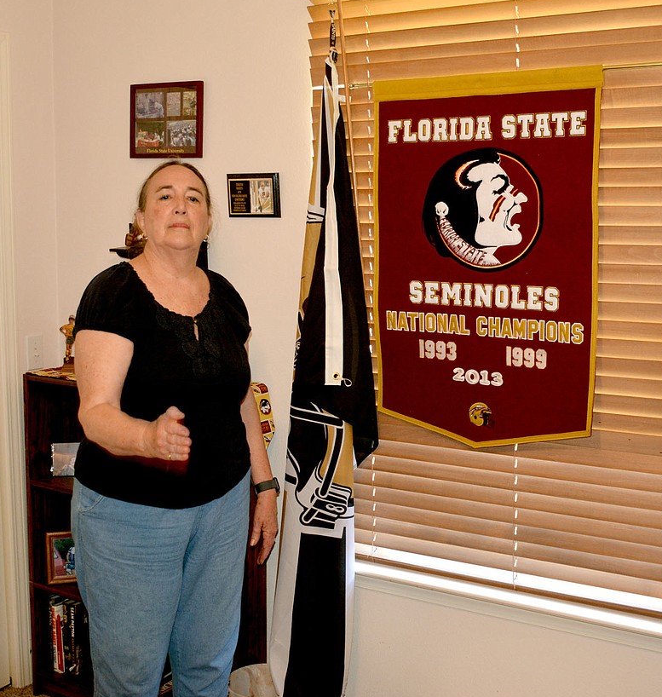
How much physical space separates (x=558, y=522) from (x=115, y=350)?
3.74 ft

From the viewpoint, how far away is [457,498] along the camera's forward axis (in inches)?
82.9

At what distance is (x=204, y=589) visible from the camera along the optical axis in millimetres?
1911

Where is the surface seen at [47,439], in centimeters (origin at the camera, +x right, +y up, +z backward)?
(-92, -29, -259)

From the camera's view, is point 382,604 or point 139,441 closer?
point 139,441

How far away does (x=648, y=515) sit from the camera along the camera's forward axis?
73.7 inches

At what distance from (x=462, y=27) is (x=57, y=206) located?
148 centimetres

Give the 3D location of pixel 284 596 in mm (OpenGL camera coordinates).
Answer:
(-128, -676, -2182)

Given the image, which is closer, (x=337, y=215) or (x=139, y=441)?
(x=139, y=441)

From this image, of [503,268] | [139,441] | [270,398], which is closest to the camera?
[139,441]

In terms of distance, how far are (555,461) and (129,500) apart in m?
1.02

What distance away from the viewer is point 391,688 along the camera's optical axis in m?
2.28

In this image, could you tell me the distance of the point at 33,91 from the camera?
102 inches

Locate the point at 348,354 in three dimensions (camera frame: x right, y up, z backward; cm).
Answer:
(5, -2, -204)

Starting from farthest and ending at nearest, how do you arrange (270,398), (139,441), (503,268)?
(270,398) > (503,268) > (139,441)

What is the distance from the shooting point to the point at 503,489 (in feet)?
6.69

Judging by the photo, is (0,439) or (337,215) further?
(0,439)

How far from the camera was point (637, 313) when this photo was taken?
6.06 feet

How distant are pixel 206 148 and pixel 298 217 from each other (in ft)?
1.25

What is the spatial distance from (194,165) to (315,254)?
601 millimetres

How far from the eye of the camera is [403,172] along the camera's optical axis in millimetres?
2038

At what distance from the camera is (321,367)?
2.04 meters

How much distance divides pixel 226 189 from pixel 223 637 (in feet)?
4.09
